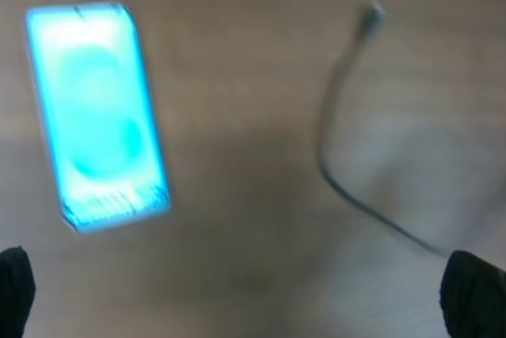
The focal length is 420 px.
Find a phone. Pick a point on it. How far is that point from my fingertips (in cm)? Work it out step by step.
Where the fingertips would meet: at (239, 271), depth ~ 9.5 cm
Phone: at (84, 43), depth ~ 29.3 cm
Forward = object depth - fingertip depth = 29.3 - 9.5 = 19.8 cm
Right of the fingertips ~ -11.0 cm
Down from the fingertips ~ -8.8 cm
Total distance = sqrt(forward**2 + right**2 + down**2) = sqrt(19.8**2 + (-11.0)**2 + (-8.8)**2) = 24.3 cm
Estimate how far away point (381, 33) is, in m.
0.406
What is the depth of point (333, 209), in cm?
36.6
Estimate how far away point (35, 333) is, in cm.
26.9
